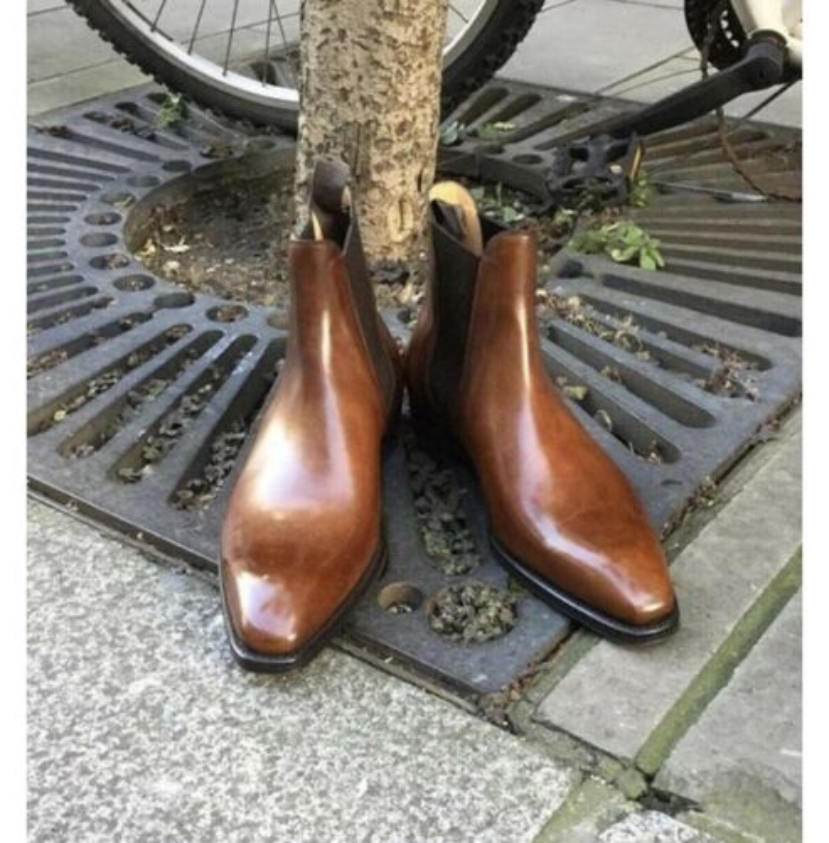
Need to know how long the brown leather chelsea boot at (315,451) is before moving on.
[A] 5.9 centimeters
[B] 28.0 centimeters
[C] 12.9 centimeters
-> B
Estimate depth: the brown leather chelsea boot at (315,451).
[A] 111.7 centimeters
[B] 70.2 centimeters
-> A
